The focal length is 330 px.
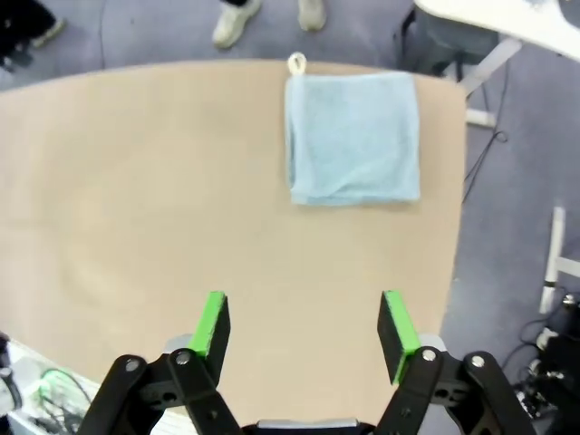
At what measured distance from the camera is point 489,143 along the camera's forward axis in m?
1.212

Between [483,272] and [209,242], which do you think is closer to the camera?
[209,242]

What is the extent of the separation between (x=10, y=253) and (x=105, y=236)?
317 mm

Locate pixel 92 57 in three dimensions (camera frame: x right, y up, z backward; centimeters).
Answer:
(-112.2, 94.7, -144.8)

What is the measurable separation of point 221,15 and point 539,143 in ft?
5.287

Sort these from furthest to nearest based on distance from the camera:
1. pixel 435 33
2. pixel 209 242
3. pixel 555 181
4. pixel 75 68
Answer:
pixel 75 68 → pixel 555 181 → pixel 435 33 → pixel 209 242

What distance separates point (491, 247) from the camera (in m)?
1.241

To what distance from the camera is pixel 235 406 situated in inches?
19.14

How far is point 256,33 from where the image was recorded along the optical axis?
4.331 ft

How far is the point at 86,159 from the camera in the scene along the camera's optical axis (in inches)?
19.31

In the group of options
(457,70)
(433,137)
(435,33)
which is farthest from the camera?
(457,70)

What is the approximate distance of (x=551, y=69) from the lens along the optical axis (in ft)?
3.703

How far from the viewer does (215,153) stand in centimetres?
46.0

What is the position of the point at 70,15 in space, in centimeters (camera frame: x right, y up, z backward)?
(-143.3, 135.5, -145.9)

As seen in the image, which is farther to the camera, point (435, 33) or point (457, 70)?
point (457, 70)

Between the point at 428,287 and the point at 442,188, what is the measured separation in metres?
0.140

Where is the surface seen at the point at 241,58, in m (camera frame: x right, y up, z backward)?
(-0.225, 0.748, -1.337)

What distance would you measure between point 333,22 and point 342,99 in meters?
1.139

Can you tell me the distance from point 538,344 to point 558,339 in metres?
0.137

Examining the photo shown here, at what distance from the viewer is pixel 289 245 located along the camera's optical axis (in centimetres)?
45.5

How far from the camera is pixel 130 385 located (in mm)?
85

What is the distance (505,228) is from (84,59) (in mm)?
2344

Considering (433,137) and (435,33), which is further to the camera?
(435,33)
